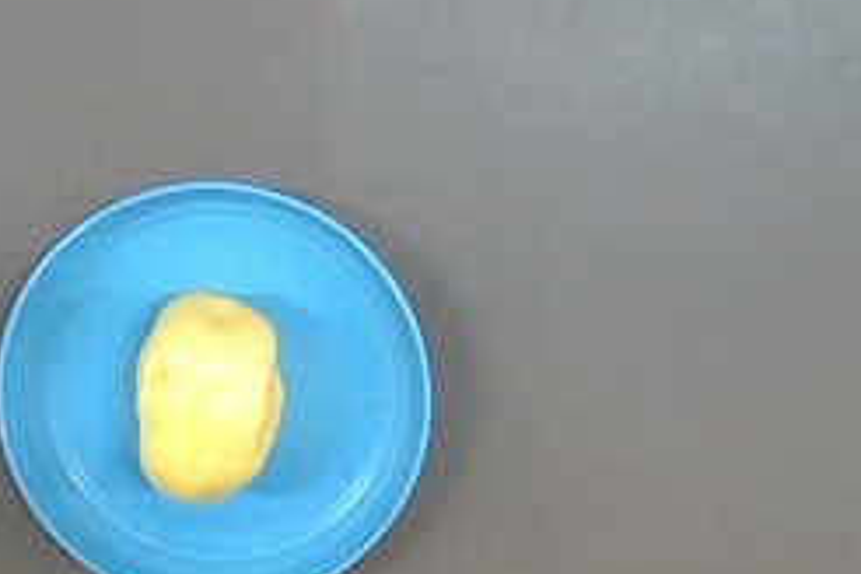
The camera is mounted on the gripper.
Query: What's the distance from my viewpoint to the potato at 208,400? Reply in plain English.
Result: The potato at 208,400 sits 58.1 centimetres from the camera.
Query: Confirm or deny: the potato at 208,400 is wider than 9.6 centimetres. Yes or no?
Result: no
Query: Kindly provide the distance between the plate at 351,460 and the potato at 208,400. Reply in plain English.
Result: The Euclidean distance from the plate at 351,460 to the potato at 208,400 measures 8.6 centimetres.
